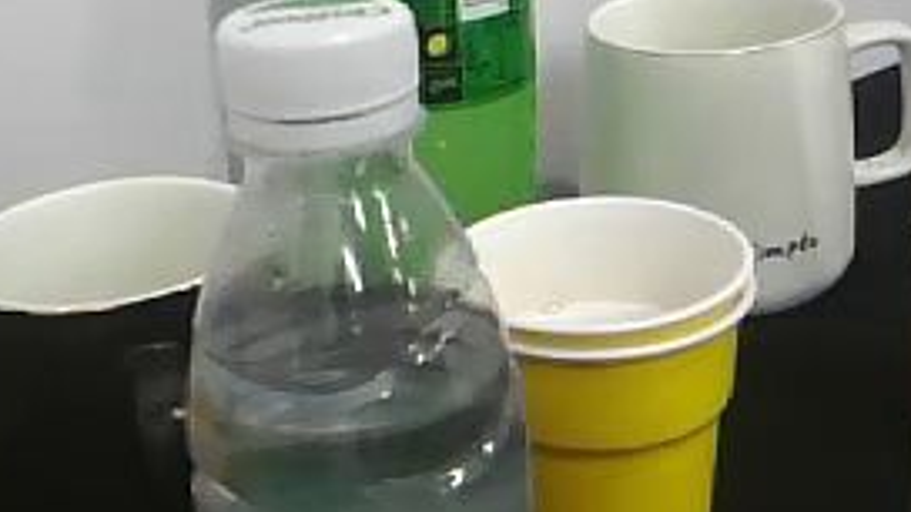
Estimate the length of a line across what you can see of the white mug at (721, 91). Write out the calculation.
Real size ≈ 10.1 cm
Endpoints: (601, 9), (858, 185)
Apparent size = √((858 − 601)² + (185 − 9)²) = 311 px
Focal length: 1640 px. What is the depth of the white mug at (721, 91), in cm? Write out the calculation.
Distance from the camera = focal length × real size ÷ apparent size = 1640 × 10.1 ÷ 311 = 53.3 cm
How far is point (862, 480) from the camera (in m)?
0.424
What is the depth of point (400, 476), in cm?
26.4
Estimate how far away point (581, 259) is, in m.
0.408
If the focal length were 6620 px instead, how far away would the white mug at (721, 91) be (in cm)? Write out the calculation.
Distance from the camera = focal length × real size ÷ apparent size = 6620 × 10.1 ÷ 311 = 215.0 cm
